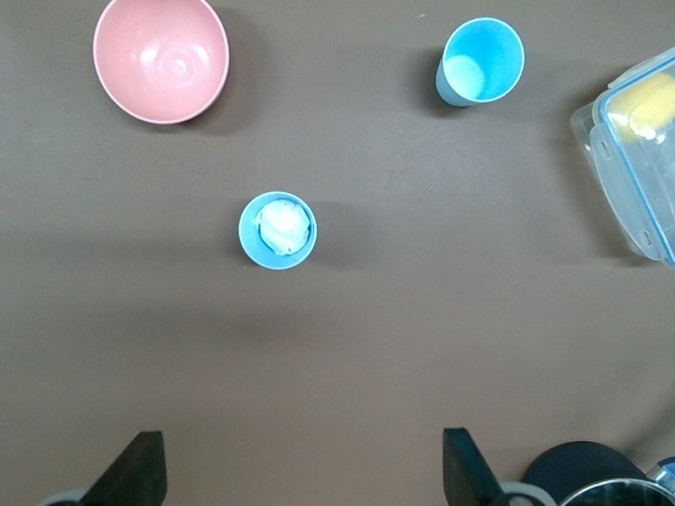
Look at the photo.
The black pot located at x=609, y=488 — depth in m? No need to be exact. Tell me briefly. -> 0.50 m or so.
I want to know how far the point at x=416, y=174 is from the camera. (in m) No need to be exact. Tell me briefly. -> Somewhere near 0.54 m.
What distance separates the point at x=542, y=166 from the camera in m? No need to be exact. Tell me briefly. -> Roughly 0.54 m.
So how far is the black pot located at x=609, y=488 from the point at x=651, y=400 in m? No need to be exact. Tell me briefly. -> Close to 0.14 m.
